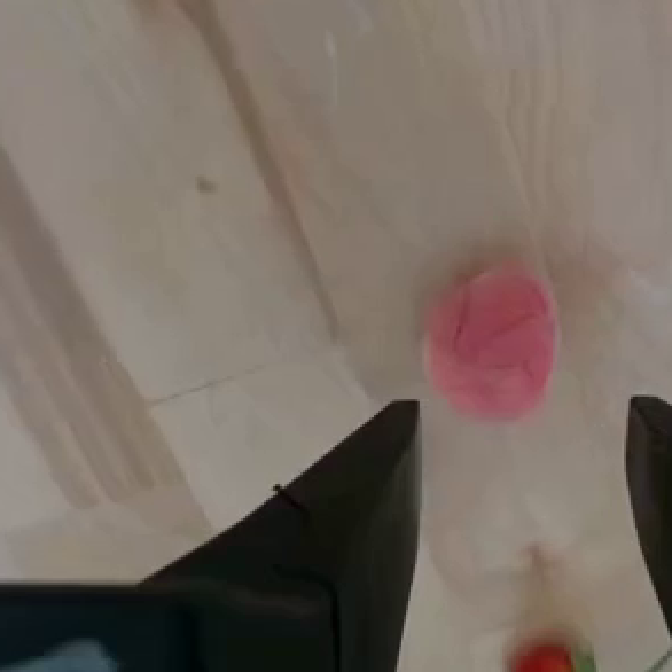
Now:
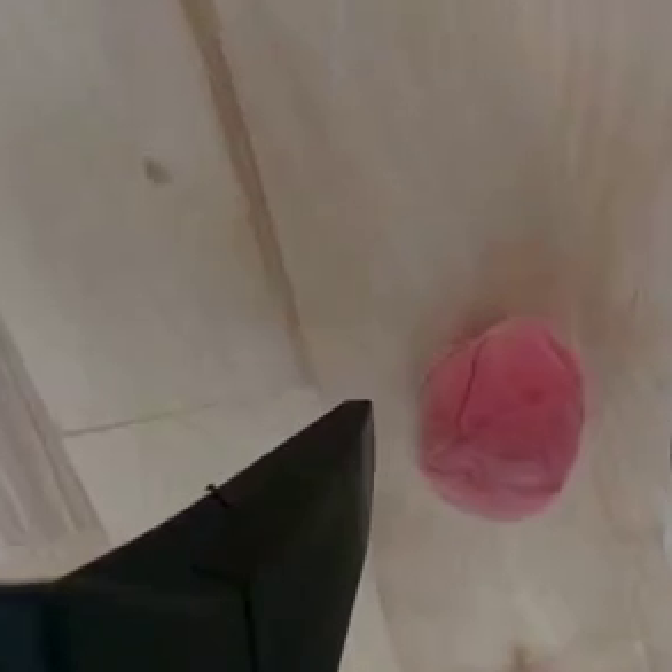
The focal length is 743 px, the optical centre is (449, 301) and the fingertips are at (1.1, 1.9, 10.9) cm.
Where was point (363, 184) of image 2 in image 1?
[363, 176]
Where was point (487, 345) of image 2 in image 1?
[473, 289]
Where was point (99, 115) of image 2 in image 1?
[159, 148]
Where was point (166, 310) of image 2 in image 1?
[221, 293]
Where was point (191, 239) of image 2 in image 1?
[236, 235]
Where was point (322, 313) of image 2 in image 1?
[344, 280]
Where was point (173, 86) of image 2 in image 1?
[211, 118]
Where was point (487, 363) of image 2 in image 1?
[474, 299]
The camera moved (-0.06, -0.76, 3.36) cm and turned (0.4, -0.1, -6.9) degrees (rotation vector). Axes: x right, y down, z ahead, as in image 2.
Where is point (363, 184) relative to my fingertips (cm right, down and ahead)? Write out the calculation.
Match in image 1: (363, 176)
Lens distortion: small
Corrected for the turn = (363, 176) rotated by (-0.4, 0.1, 6.9) degrees = (380, 172)
Shift in x = 380 - 363 = 17 px
Pixels from centre = 380 - 449 = -69 px
Depth = (focal length * move right - pixels from centre * move ahead) / shift = (743 * (-0.06) - (-69) * 3.36) / 17 = (-44.58 - (-231.84)) / 17 = 187.26 / 17 = 11.0 cm
Right of the camera = (x - centre x) * depth / focal length = (363 - 449) * 11.0 / 743 = -1.3 cm
Down from the camera = (y - centre y) * depth / focal length = (184 - 301) * 11.0 / 743 = -1.7 cm
Offset = (right, down, depth) - fingertips = (-1.3, -1.7, 11.0) - (1.1, 1.9, 10.9) = (-2.4, -3.6, 0.1) cm
If I closed now, would that point be between the fingertips? no
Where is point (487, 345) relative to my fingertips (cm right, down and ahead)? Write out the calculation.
Match in image 1: (473, 289)
Lens distortion: small
Corrected for the turn = (473, 289) rotated by (-0.4, 0.1, 6.9) degrees = (475, 297)
Shift in y = 297 - 345 = -48 px
Pixels from centre = 297 - 301 = -4 px
Depth = (focal length * move down - pixels from centre * move ahead) / shift = (743 * (-0.76) - (-4) * 3.36) / (-48) = (-564.68 - (-13.44)) / (-48) = -551.24 / (-48) = 11.5 cm
Right of the camera = (x - centre x) * depth / focal length = (487 - 449) * 11.5 / 743 = 0.6 cm
Down from the camera = (y - centre y) * depth / focal length = (345 - 301) * 11.5 / 743 = 0.7 cm
Offset = (right, down, depth) - fingertips = (0.6, 0.7, 11.5) - (1.1, 1.9, 10.9) = (-0.5, -1.2, 0.6) cm
If I closed now, would that point be between the fingertips? maybe
